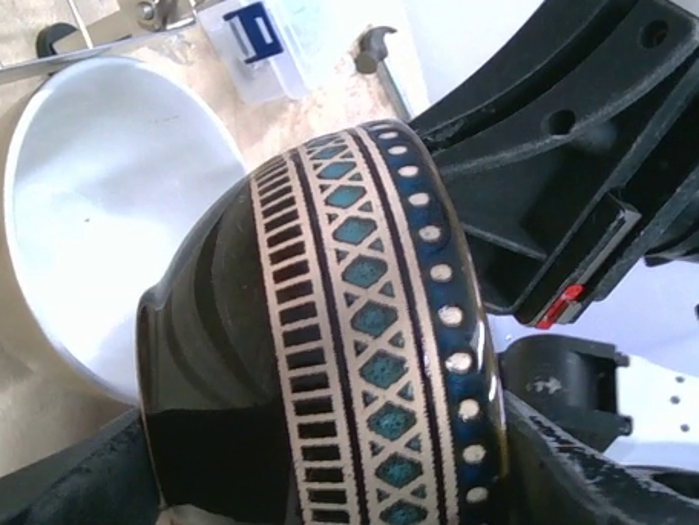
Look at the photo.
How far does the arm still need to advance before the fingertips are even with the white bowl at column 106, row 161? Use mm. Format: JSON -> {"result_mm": 129}
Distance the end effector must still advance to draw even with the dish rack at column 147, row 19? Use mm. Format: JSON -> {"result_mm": 140}
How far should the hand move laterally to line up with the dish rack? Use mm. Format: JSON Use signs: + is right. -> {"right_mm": -67}
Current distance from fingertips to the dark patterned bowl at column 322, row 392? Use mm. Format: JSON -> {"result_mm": 41}
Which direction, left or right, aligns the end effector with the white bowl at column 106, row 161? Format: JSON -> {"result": "left"}
